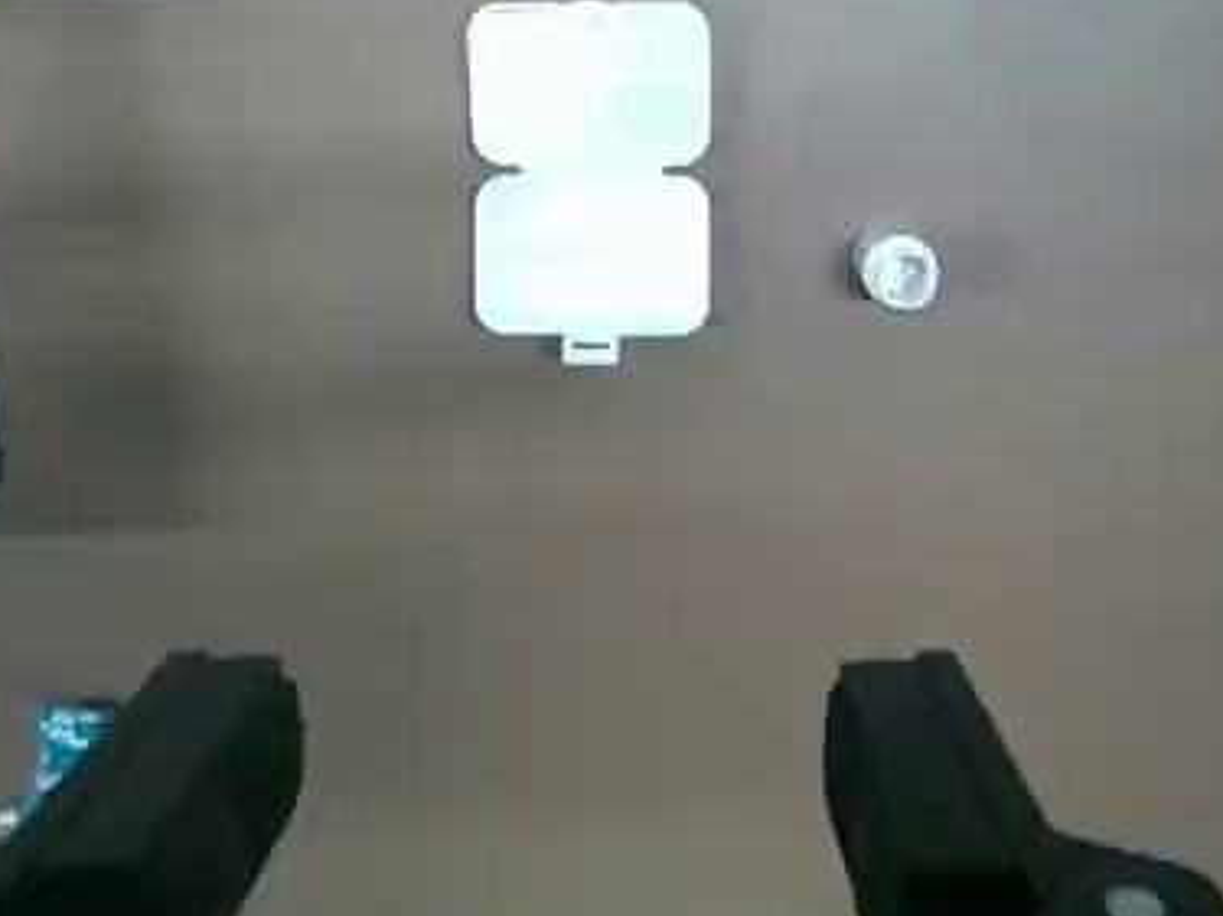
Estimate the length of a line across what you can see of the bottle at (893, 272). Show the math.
True size ≈ 3.9 cm
Endpoints: (852, 272), (940, 272)
Size in the image = 940 - 852 = 88 px
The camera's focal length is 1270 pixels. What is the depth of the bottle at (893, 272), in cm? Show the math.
Distance = focal length * true size / size in the image = 1270 * 3.9 / 88 = 56.3 cm
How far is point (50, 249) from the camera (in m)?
0.618
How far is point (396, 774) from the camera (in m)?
0.672
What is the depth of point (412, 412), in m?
0.631
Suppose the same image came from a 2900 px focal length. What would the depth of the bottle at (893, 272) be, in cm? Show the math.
Distance = focal length * true size / size in the image = 2900 * 3.9 / 88 = 128.5 cm
